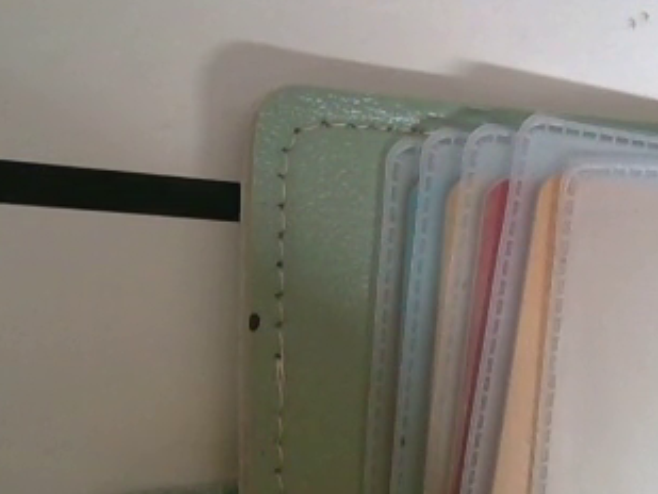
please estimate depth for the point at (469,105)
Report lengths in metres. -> 0.09m, roughly.
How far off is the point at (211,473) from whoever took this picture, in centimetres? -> Depth: 9cm.
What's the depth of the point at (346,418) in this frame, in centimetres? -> 9cm.
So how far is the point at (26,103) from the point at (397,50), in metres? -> That's roughly 0.04m.
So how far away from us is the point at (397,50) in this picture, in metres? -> 0.09m, roughly.
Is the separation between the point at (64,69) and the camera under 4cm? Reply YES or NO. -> NO
